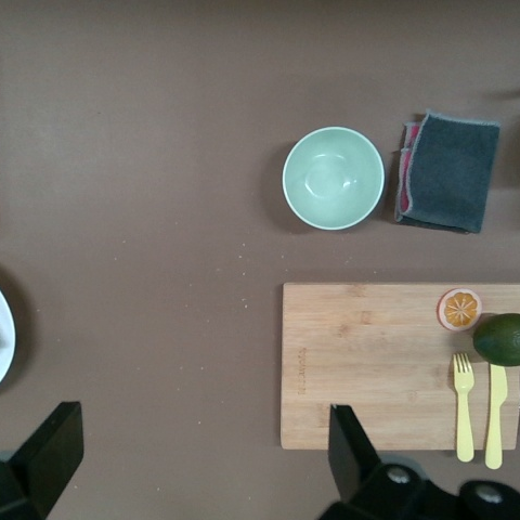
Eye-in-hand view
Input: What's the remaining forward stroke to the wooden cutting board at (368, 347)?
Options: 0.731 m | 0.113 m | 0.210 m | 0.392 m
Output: 0.392 m
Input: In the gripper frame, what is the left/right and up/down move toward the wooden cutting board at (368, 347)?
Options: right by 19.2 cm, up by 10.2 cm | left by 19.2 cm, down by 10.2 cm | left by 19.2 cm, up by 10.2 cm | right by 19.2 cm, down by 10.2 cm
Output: right by 19.2 cm, down by 10.2 cm
